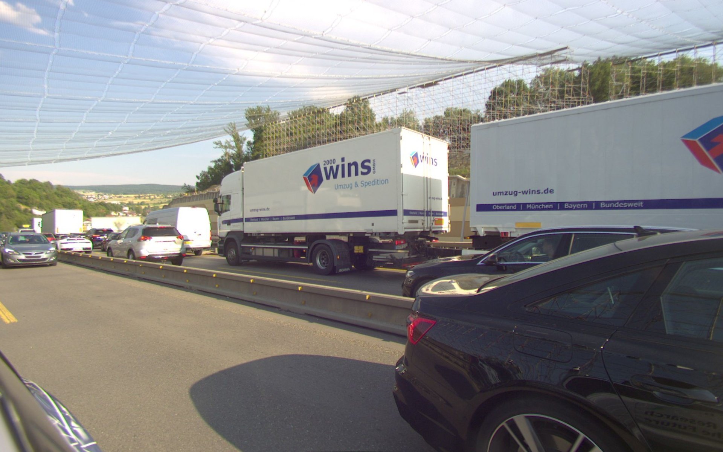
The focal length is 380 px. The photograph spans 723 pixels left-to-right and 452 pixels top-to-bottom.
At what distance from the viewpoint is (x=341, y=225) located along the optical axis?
11.0 meters

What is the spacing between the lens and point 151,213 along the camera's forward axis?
878 inches

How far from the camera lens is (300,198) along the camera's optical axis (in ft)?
40.2

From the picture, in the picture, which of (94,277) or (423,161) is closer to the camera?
(423,161)

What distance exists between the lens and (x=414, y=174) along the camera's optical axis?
10.1 metres

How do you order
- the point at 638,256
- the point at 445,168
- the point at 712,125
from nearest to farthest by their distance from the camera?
1. the point at 638,256
2. the point at 712,125
3. the point at 445,168

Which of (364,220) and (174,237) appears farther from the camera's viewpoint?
(174,237)

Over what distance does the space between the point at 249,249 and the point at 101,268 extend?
5597 mm

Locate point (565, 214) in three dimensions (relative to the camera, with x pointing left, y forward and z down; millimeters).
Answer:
(-4027, 7231, -187)

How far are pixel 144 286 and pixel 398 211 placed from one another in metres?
7.02

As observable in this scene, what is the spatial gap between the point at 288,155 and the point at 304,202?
1749mm

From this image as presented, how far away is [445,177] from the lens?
11397mm

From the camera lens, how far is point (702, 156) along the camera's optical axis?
5988 mm

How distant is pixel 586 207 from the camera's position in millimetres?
7015

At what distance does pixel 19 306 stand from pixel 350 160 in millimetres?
8049

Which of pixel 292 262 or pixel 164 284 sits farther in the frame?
pixel 292 262

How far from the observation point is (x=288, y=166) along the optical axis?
1266cm

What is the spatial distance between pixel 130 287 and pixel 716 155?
12426 millimetres

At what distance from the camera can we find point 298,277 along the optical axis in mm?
11479

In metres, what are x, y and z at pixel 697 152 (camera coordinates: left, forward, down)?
(-5.48, 6.02, -1.13)

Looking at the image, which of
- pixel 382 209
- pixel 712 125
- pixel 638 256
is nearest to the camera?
pixel 638 256

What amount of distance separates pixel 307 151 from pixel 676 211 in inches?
361

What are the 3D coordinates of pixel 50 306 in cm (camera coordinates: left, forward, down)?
(602, 741, 157)
